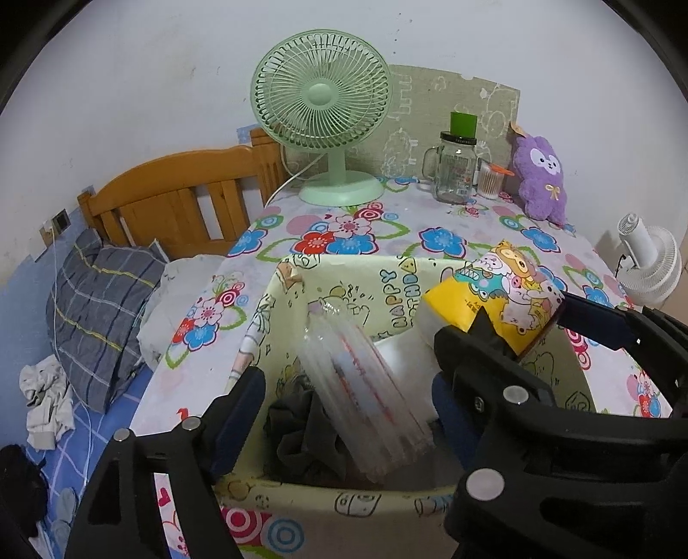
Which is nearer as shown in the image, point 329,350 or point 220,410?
point 220,410

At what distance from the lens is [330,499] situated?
78mm

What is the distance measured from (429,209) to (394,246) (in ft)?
0.505

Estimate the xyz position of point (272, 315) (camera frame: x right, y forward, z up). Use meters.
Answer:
(-0.045, 0.157, -0.009)

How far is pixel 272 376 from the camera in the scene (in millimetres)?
148

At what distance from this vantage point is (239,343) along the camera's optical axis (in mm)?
252

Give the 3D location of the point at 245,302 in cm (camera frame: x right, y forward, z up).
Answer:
(-11.8, 29.4, -0.3)

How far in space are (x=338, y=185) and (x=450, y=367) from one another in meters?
0.471

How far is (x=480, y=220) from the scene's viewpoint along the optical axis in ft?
1.407

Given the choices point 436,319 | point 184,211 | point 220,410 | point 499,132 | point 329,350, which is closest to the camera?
point 220,410

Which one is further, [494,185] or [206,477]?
[494,185]

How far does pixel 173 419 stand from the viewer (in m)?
0.187

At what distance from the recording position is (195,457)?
5.6 cm

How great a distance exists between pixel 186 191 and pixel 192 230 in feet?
0.458

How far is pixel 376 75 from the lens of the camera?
27.9 centimetres

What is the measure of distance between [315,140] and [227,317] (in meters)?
0.295

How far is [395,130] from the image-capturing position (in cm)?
50.7
